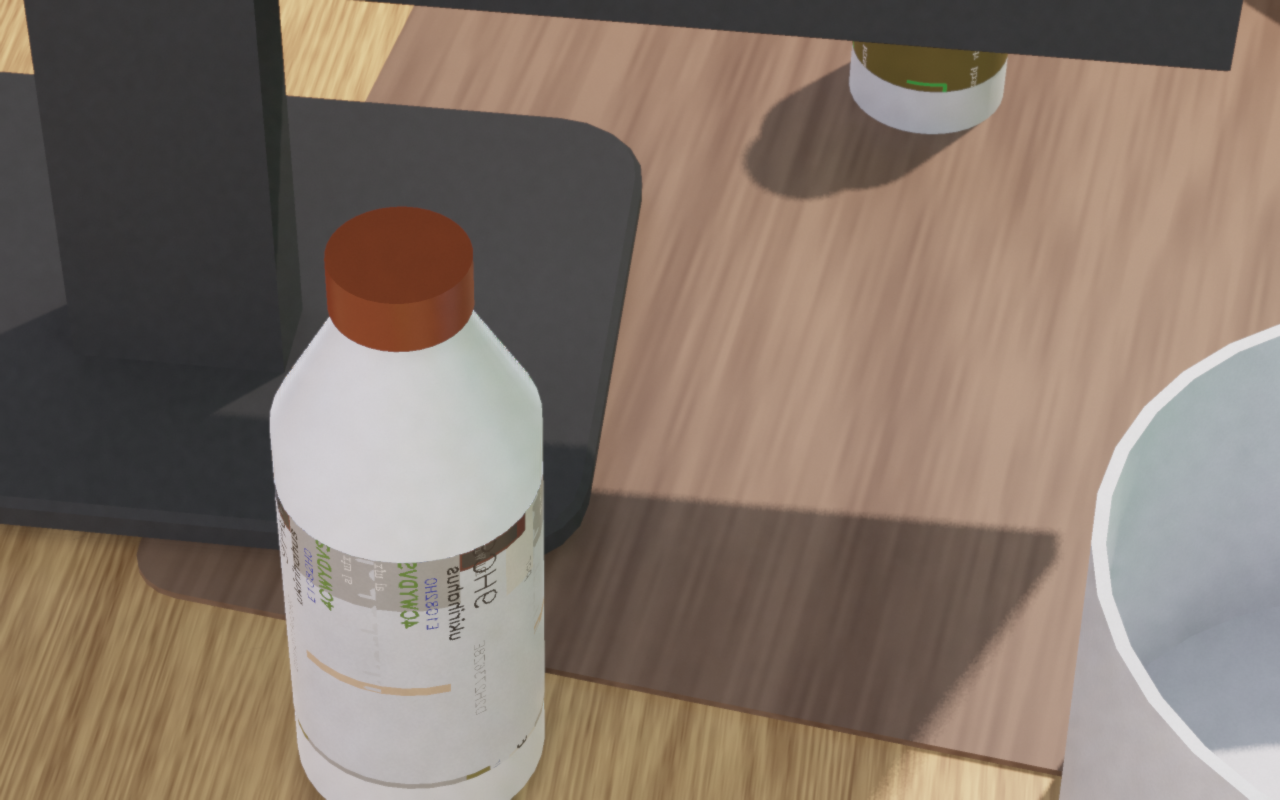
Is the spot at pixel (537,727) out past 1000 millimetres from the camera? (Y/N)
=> N
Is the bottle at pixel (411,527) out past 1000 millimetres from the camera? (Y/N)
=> N
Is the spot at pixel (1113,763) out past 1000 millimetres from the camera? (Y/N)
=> N
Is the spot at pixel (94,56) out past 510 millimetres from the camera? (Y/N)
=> Y
